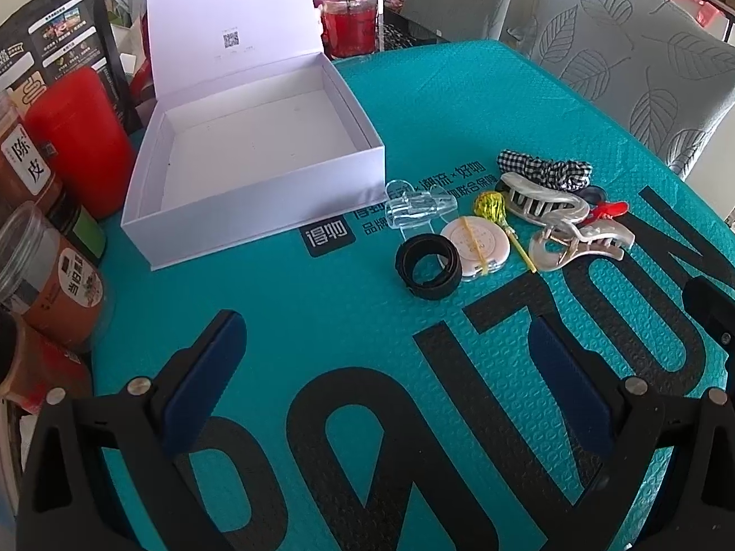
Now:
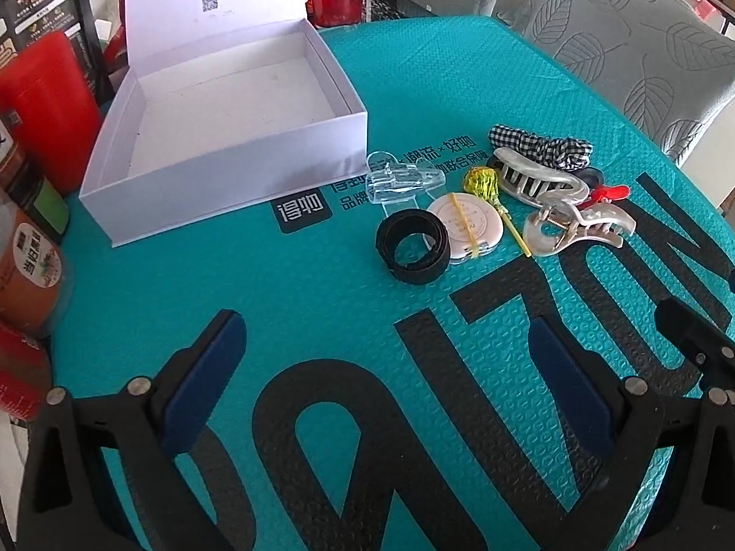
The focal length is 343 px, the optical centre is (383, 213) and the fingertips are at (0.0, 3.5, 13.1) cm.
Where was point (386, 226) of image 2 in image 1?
[404, 249]
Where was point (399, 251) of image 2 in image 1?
[416, 271]
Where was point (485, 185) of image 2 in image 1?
[493, 208]
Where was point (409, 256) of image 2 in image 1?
[425, 274]
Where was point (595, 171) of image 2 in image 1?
[597, 189]
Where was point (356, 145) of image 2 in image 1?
[375, 176]
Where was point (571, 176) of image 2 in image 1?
[572, 196]
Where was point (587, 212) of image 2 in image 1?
[587, 230]
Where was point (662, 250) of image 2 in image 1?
[664, 260]
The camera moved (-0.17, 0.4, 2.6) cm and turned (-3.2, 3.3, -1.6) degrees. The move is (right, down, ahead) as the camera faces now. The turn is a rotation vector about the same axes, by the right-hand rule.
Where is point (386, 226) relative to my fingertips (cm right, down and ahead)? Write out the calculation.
Match in image 1: (404, 249)
Lens distortion: small
With the camera's turn undone = (404, 249) rotated by (3.2, -3.3, 1.6) degrees = (383, 230)
Disparity in y = 230 - 226 = 4 px, too small to triangulate
Depth ≈ 20.1 cm
Right of the camera = (x - centre x) · depth / focal length = (386 - 383) · 20.1 / 343 = 0.2 cm
Down from the camera = (y - centre y) · depth / focal length = (226 - 213) · 20.1 / 343 = 0.8 cm
From the fingertips = (right, down, depth) - fingertips = (0.2, 0.8, 20.1) - (0.0, 3.5, 13.1) = (0.2, -2.7, 7.0) cm
Between the fingers? no
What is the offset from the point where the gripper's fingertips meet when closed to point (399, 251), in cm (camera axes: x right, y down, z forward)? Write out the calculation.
Match in image 1: (416, 271)
Lens distortion: small
With the camera's turn undone = (416, 271) rotated by (3.2, -3.3, 1.6) degrees = (395, 252)
Disparity in x = 395 - 399 = -4 px, too small to triangulate
Depth ≈ 22.2 cm
Right of the camera = (x - centre x) · depth / focal length = (399 - 383) · 22.2 / 343 = 1.0 cm
Down from the camera = (y - centre y) · depth / focal length = (251 - 213) · 22.2 / 343 = 2.5 cm
From the fingertips = (right, down, depth) - fingertips = (1.0, 2.5, 22.2) - (0.0, 3.5, 13.1) = (1.0, -1.0, 9.1) cm
Between the fingers? no
